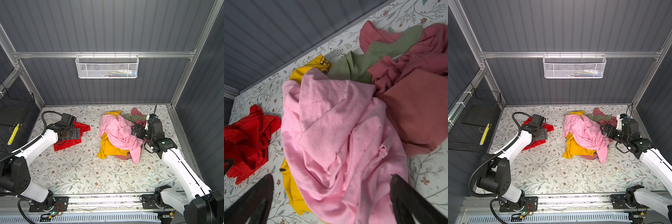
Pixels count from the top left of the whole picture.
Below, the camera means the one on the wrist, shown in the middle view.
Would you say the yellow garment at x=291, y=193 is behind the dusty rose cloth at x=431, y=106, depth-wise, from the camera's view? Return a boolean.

True

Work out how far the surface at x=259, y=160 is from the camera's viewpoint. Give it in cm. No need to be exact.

43 cm

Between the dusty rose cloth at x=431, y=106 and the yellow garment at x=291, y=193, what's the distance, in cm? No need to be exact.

33 cm

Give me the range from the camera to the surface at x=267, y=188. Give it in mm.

80 mm

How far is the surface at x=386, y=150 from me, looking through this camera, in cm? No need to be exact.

17 cm

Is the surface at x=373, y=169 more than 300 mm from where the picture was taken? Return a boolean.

False

